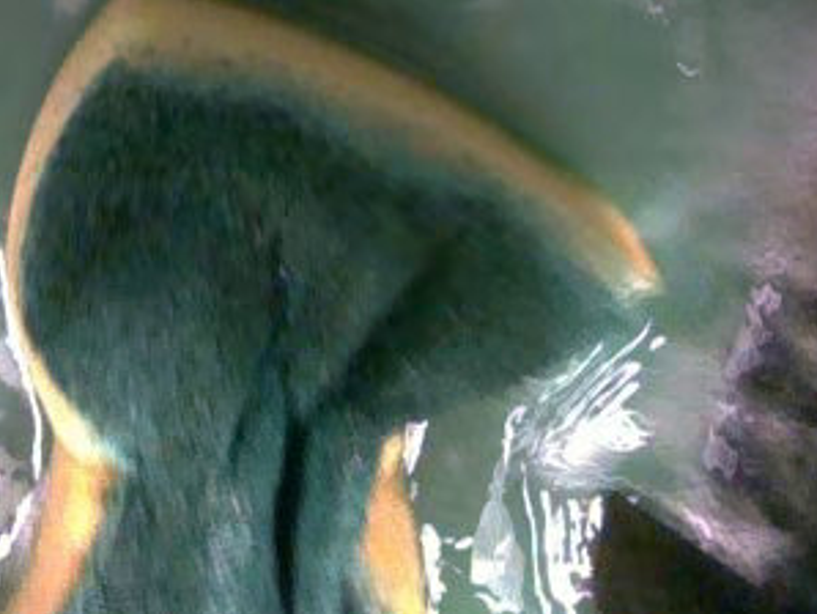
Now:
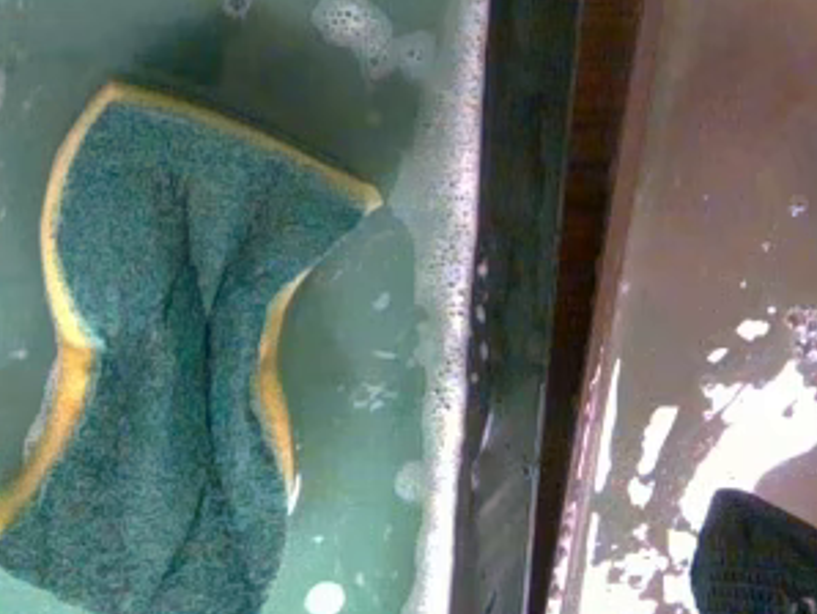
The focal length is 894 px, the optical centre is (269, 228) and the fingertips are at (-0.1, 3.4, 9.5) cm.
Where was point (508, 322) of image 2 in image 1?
out of view
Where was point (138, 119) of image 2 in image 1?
[175, 101]
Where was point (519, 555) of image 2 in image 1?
out of view
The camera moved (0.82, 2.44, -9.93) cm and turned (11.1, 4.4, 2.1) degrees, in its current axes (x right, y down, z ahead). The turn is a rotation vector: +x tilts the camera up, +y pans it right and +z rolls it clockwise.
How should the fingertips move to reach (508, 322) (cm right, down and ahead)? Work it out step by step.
Match in image 1: out of view, so can't triangulate
Estimated depth: about 21.5 cm
Right of the camera = (x - centre x) * depth / focal length = (508 - 269) * 21.5 / 894 = 5.7 cm
Down from the camera = (y - centre y) * depth / focal length = (322 - 228) * 21.5 / 894 = 2.3 cm
From the fingertips = (right, down, depth) - fingertips = (5.7, 2.3, 21.5) - (-0.1, 3.4, 9.5) = (5.8, -1.1, 12.0) cm
If I closed now, would that point be between the fingertips? no
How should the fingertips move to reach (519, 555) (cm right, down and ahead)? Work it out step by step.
Match in image 1: out of view, so can't triangulate
Estimated depth: about 22.4 cm
Right of the camera = (x - centre x) * depth / focal length = (519 - 269) * 22.4 / 894 = 6.3 cm
Down from the camera = (y - centre y) * depth / focal length = (555 - 228) * 22.4 / 894 = 8.2 cm
From the fingertips = (right, down, depth) - fingertips = (6.3, 8.2, 22.4) - (-0.1, 3.4, 9.5) = (6.4, 4.8, 12.9) cm
If I closed now, would that point be between the fingertips? no
